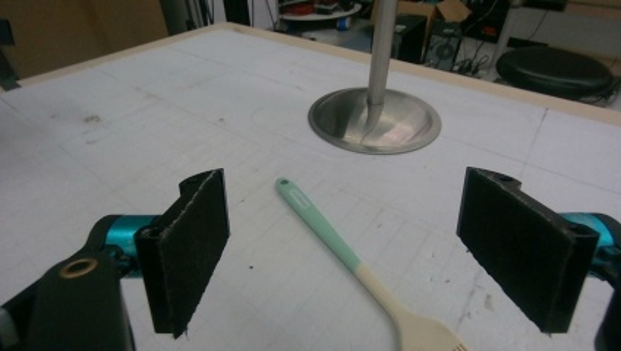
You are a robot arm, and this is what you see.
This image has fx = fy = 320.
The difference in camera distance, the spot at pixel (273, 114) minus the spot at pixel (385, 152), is 7 cm.
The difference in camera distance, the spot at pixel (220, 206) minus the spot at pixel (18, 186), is -19 cm.
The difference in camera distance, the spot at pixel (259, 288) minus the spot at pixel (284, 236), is -3 cm.
